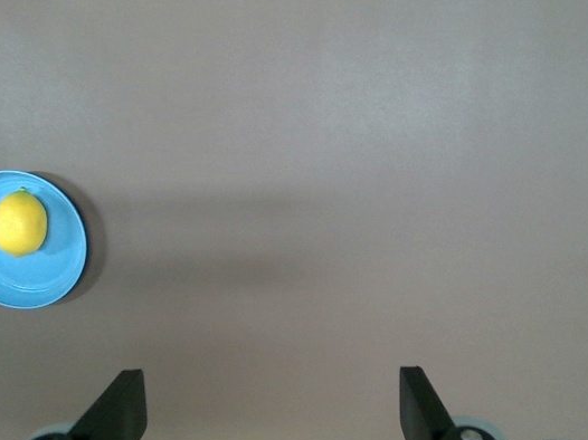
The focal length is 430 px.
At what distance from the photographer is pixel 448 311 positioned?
0.61 meters

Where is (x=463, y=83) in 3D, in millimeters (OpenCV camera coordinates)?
(221, -179, 556)

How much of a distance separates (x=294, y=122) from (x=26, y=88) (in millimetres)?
371

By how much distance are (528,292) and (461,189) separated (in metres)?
0.18

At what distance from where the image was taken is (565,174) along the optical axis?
22.35 inches

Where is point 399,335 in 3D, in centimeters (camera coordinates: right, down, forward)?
(15.3, 16.7, 62.2)

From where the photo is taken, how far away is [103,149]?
601 mm

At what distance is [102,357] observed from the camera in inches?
25.89

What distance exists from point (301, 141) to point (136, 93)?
0.23 m

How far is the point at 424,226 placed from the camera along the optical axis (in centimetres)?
59.2

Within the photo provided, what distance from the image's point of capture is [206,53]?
56.9 cm

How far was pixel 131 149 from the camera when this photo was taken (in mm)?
599

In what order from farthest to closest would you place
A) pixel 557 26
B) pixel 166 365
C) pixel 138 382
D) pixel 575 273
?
pixel 166 365
pixel 575 273
pixel 557 26
pixel 138 382

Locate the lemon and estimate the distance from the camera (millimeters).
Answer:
[19, 225], 567 millimeters

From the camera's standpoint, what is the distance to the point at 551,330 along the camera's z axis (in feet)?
1.99

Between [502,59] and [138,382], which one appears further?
[502,59]

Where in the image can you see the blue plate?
[50,270]

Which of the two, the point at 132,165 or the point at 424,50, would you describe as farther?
the point at 132,165

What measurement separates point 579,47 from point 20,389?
0.94 meters
